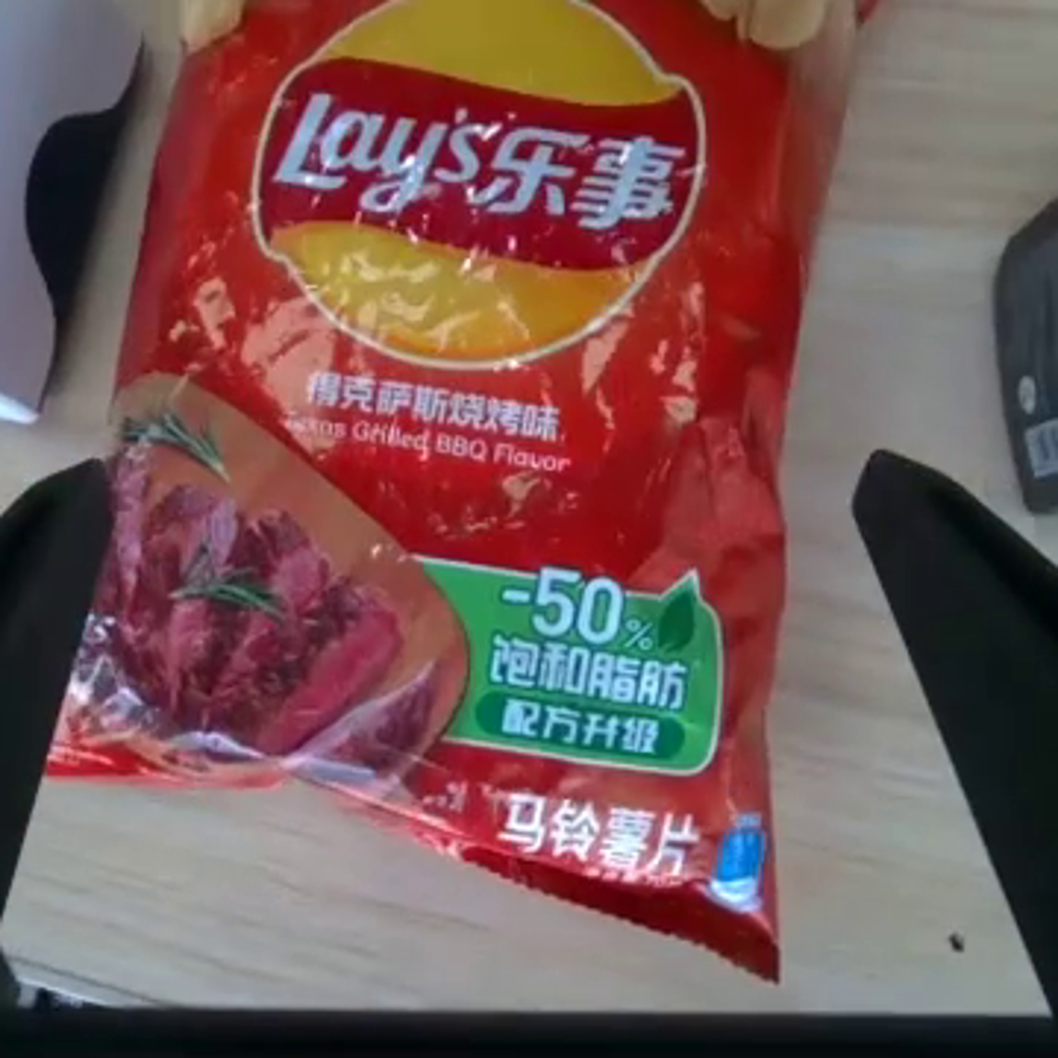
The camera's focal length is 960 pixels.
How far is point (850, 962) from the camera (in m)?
0.227
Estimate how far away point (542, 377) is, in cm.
18.7
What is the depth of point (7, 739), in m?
0.092
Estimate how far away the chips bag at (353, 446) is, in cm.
19.5
